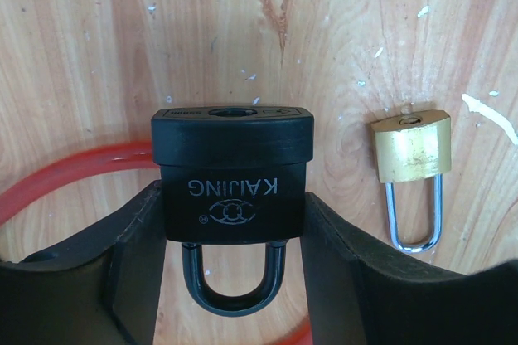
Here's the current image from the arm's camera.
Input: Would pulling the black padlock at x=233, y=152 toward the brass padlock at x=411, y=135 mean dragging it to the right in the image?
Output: Yes.
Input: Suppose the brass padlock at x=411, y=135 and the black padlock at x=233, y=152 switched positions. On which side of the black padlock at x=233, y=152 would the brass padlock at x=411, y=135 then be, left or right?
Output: Left.
